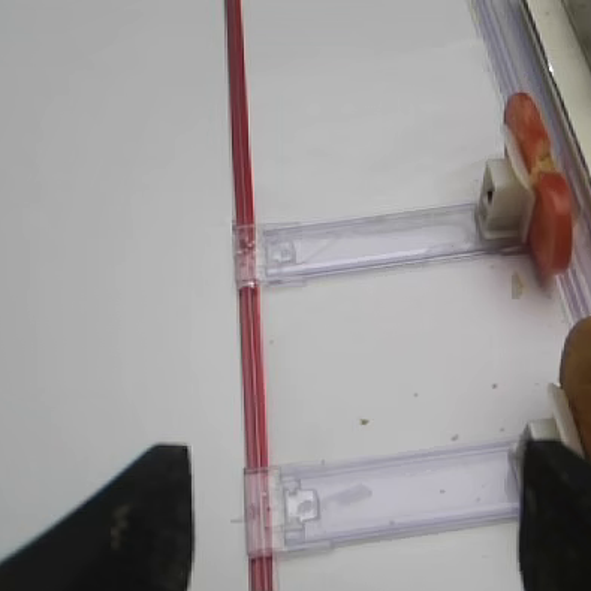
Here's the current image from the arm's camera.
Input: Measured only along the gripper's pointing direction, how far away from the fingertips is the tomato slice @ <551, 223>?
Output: 225 mm
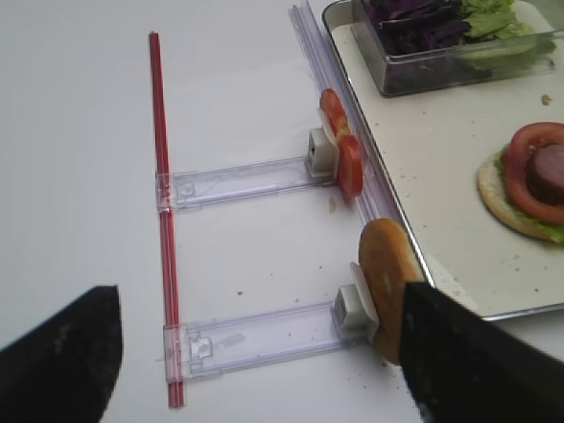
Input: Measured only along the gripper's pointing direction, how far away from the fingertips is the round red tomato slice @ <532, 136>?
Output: 271 mm
